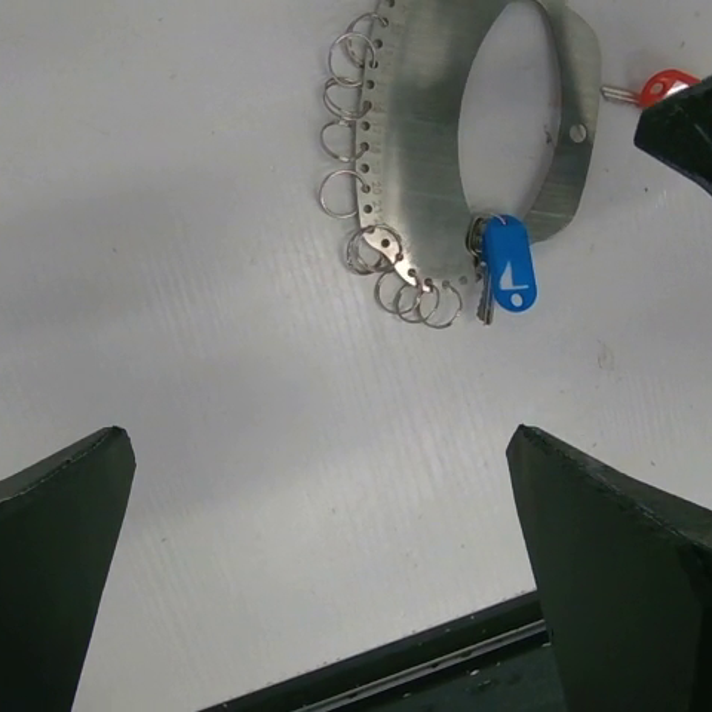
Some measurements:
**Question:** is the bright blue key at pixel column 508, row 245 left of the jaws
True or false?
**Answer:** false

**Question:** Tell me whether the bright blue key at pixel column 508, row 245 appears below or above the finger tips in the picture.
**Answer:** above

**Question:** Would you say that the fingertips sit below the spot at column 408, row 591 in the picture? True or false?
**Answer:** false

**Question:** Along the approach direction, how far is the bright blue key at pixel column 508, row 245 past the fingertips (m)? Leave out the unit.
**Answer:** 0.159

